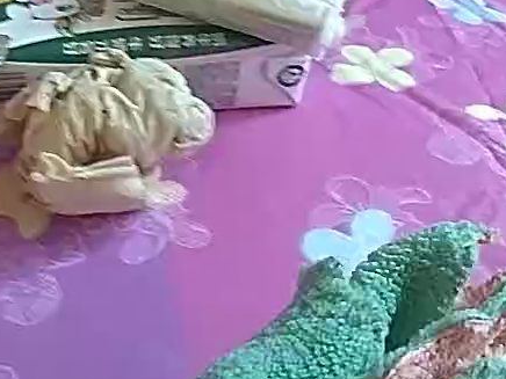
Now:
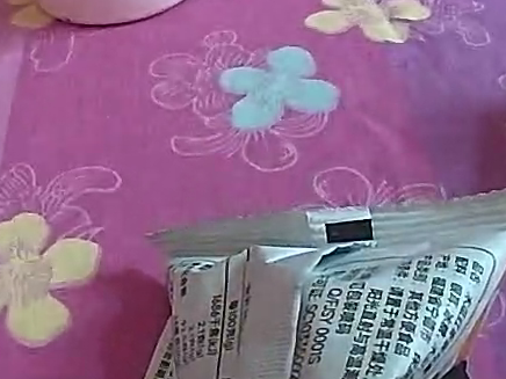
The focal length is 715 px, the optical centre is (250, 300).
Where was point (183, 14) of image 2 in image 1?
out of view
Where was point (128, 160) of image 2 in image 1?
out of view
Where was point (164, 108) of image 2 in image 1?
out of view
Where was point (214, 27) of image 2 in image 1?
out of view
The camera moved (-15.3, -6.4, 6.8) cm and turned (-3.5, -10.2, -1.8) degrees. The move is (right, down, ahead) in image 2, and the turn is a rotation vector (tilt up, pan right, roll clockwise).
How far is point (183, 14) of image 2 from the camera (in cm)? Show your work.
Same point in image 1: out of view, so can't triangulate
Depth by eye ≈ 24.7 cm
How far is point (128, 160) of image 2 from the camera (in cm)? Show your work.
Same point in image 1: out of view, so can't triangulate
Depth by eye ≈ 20.6 cm
